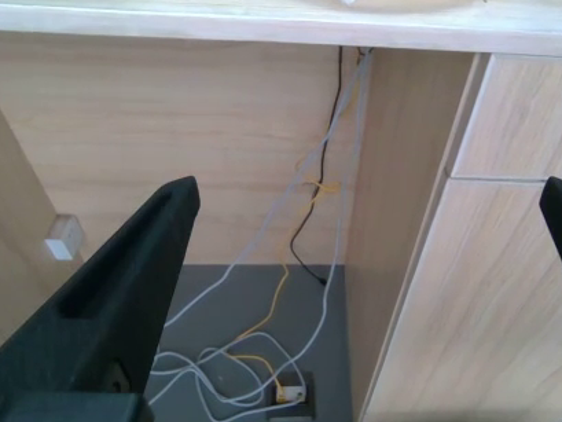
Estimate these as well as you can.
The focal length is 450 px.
Could you estimate how far the surface at 52,206 is from the camera, in cm? Format: JSON
Answer: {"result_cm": 117.6}
More than 60 cm between the camera and the surface at 133,175? Format: JSON
Answer: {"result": true}
Quick one: depth of the surface at 118,117, in cm? Format: JSON
Answer: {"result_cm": 98.8}
